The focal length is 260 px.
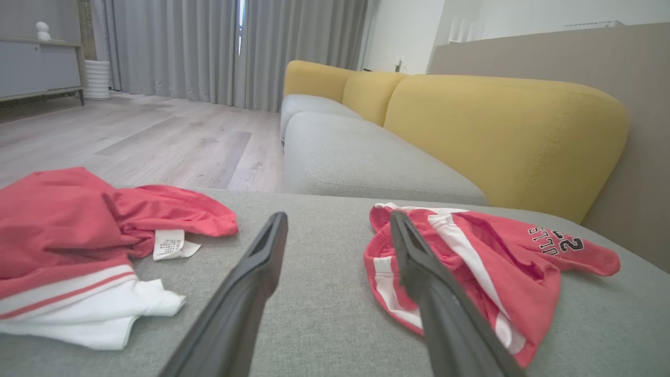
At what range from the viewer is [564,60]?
3.005 feet

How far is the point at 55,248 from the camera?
0.172 metres

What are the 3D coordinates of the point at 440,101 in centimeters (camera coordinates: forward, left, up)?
(111.8, -45.0, 37.3)

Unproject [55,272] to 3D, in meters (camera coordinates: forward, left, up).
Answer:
(0.163, 0.188, -0.056)

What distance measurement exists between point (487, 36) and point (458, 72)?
0.408m

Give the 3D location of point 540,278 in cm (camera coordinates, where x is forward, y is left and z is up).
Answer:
(25.5, -21.1, -9.3)

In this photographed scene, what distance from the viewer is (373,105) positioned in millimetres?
1817

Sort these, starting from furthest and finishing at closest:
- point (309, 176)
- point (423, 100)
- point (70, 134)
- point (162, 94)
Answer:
point (162, 94) → point (70, 134) → point (423, 100) → point (309, 176)

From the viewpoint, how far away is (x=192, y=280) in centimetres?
21.8

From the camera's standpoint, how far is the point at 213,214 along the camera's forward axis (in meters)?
0.312

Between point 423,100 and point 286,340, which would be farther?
point 423,100

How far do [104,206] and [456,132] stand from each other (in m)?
1.030

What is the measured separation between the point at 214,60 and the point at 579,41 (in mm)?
3387

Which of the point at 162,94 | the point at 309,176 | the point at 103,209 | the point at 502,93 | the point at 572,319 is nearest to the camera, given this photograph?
the point at 103,209

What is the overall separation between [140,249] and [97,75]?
123.20 inches

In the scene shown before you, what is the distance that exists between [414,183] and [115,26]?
12.501 ft

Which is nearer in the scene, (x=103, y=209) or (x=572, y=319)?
(x=103, y=209)

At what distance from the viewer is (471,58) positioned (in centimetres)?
140.0

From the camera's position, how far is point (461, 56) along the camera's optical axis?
148.8 cm

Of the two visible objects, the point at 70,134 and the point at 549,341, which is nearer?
the point at 549,341

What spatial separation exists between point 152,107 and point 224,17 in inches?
53.40

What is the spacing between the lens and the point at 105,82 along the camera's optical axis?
2.436 m

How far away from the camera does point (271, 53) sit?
323.3cm
